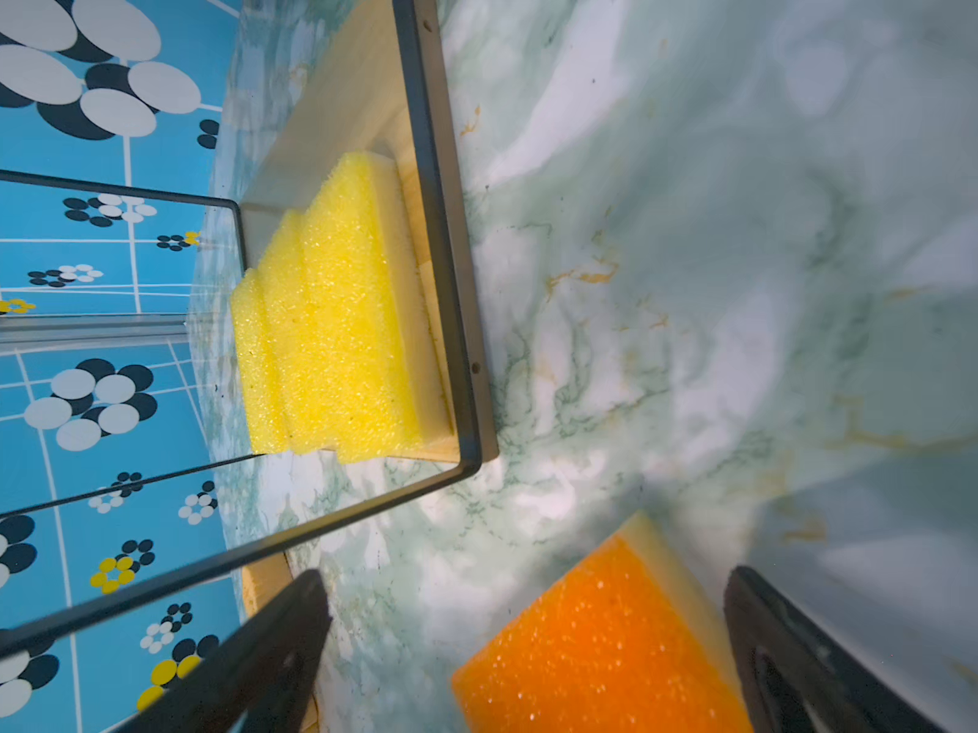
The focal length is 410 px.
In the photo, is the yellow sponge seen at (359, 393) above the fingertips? Yes.
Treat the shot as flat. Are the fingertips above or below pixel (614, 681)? The fingertips appear above pixel (614, 681) in the shot.
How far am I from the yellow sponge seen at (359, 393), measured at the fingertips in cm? I'd put it at 11.1 cm.
